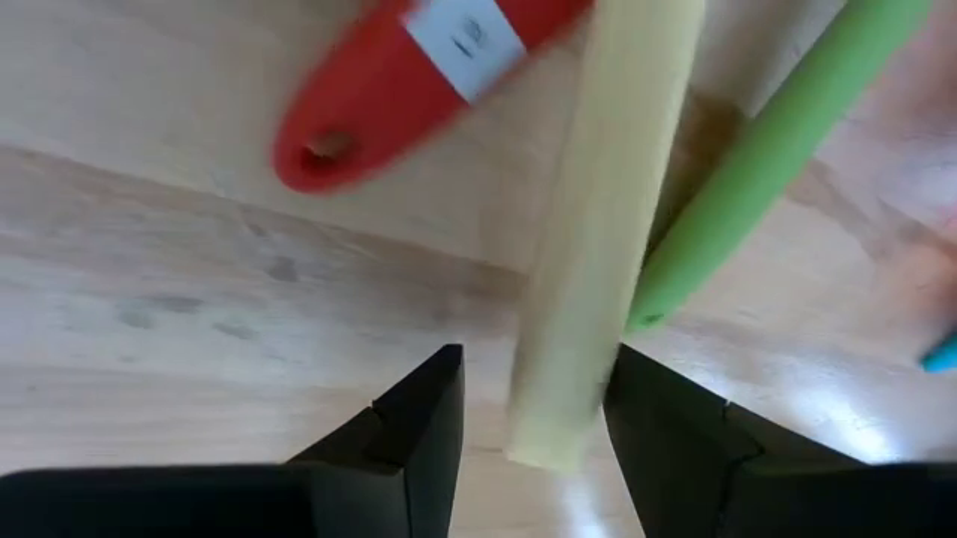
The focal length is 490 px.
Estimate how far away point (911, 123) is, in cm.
10.4
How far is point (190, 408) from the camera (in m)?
0.101
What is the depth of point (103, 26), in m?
0.053
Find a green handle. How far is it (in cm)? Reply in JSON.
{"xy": [872, 27], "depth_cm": 7.1}
